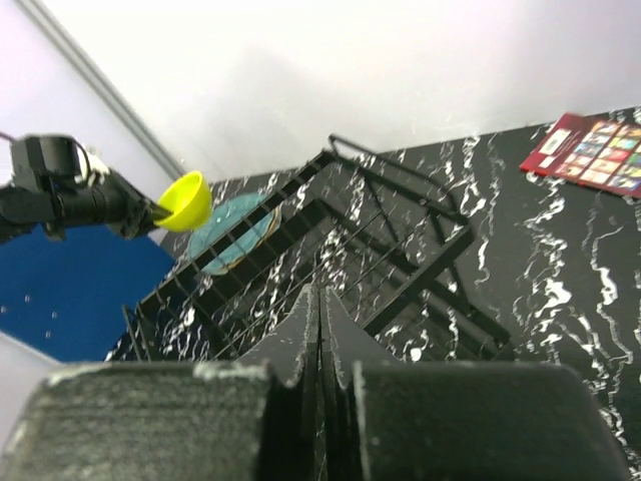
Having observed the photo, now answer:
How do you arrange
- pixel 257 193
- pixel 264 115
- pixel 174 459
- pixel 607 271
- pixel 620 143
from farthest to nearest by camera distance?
pixel 257 193
pixel 264 115
pixel 620 143
pixel 607 271
pixel 174 459

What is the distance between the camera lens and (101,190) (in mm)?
561

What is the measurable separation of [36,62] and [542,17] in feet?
2.974

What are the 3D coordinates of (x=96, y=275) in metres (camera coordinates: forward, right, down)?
(0.741, -0.434, 0.058)

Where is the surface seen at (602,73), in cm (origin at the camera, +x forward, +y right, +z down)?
(59.7, 42.8, -26.3)

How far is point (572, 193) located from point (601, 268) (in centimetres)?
13.5

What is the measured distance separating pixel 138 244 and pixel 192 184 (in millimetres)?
234

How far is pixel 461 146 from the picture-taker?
0.729 meters

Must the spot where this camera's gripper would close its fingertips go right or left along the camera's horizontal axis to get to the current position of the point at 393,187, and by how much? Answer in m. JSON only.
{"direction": "right", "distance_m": 0.063}

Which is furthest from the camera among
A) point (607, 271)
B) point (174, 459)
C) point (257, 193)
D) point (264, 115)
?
point (257, 193)

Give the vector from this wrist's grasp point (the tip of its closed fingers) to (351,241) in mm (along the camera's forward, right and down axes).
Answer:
(539, 48, -26)

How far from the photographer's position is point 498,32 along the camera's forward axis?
1.934 ft

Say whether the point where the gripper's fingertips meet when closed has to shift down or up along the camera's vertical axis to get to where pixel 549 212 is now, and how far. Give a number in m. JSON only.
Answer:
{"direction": "up", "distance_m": 0.065}

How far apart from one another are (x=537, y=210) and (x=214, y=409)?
0.624 metres

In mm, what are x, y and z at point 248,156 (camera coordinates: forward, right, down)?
(944, -182, -212)

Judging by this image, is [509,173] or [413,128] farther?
[413,128]

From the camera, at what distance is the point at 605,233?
50.0cm

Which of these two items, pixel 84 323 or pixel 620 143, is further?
pixel 84 323

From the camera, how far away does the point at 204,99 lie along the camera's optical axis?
84.1cm

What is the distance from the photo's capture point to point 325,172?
0.866 meters

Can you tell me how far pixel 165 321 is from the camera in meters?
0.761

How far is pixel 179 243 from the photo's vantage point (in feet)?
3.051

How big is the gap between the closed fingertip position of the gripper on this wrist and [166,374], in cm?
11.6

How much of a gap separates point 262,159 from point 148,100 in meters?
0.287

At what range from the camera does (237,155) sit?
95.3 centimetres

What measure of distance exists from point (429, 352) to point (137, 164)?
81.3 cm

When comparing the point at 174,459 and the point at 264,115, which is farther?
the point at 264,115
